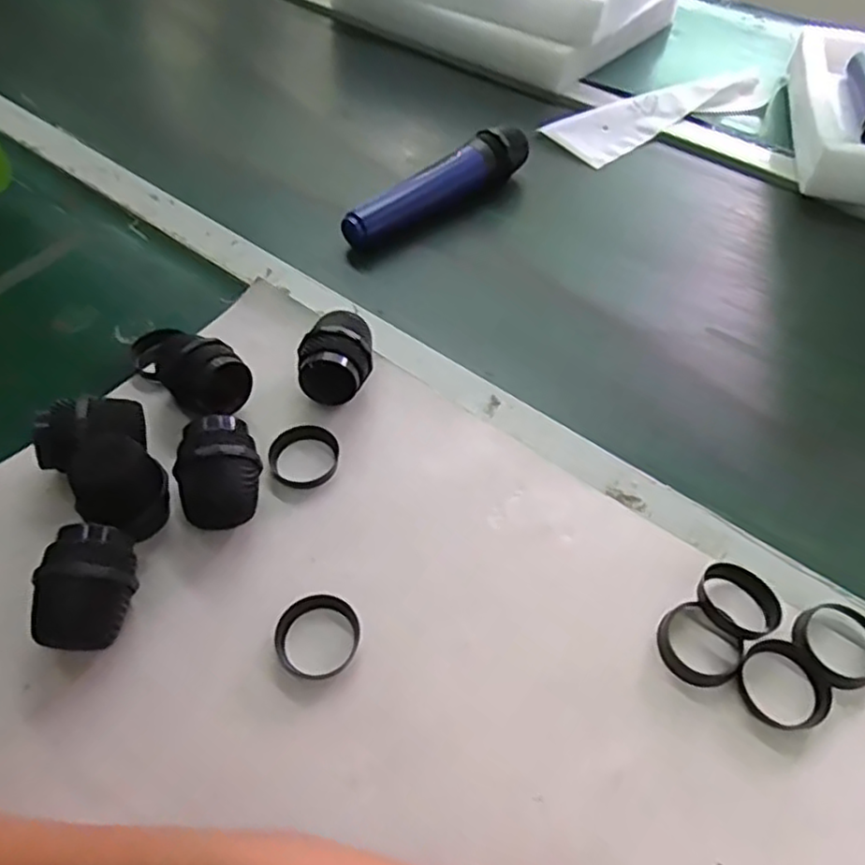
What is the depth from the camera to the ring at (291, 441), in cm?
43.4
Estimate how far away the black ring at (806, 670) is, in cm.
34.7
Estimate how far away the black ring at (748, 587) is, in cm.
37.0
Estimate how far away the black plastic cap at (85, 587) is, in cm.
35.7
